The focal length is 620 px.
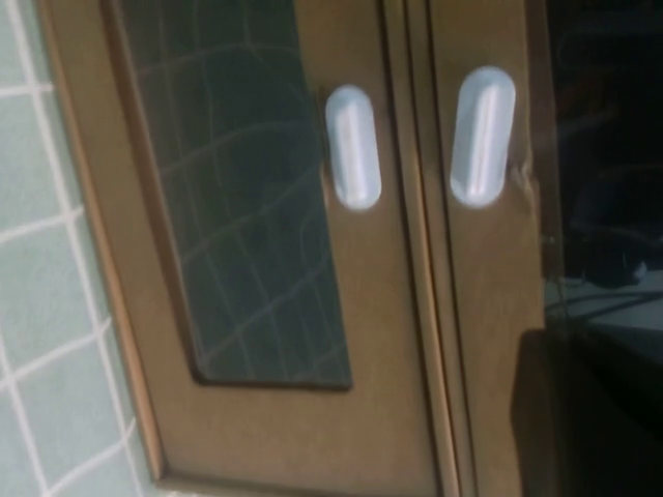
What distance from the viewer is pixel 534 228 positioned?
0.618 feet

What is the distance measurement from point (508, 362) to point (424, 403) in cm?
3.5

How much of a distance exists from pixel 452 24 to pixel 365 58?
0.028 m

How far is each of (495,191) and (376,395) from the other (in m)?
0.088

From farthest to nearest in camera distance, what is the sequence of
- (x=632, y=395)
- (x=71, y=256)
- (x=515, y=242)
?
(x=71, y=256) → (x=515, y=242) → (x=632, y=395)

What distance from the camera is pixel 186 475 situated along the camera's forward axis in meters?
0.290

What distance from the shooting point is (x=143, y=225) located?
253 millimetres

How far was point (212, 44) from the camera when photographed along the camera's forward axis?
215mm

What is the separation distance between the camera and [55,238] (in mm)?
258

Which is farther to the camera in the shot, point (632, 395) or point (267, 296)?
point (267, 296)

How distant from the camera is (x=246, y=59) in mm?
211

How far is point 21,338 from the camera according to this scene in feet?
0.791

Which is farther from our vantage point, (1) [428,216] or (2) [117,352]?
(2) [117,352]

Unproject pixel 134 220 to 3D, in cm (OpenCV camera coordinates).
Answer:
(-7.6, -1.4, 25.3)

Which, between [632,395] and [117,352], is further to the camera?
[117,352]

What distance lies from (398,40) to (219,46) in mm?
65

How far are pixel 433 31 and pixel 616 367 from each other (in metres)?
0.119

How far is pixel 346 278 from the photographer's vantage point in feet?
0.719

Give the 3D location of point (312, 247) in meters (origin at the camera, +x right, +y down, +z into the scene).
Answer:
(-0.004, -0.003, 0.222)

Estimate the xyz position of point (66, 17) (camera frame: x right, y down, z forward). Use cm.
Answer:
(-9.4, -8.7, 23.1)

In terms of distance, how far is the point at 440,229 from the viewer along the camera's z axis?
0.198 m

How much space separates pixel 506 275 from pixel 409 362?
0.047 meters

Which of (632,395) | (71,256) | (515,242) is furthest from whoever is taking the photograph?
(71,256)
